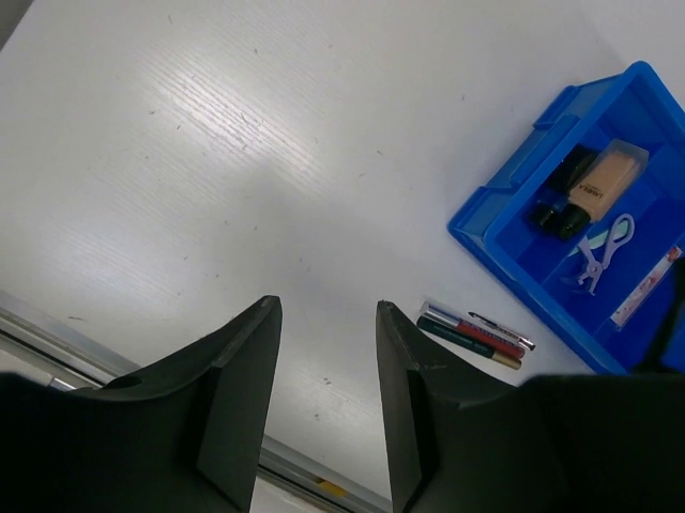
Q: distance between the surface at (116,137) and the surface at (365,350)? 30.2 cm
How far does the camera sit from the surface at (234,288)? 39.6 cm
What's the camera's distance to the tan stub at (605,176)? 36.4 cm
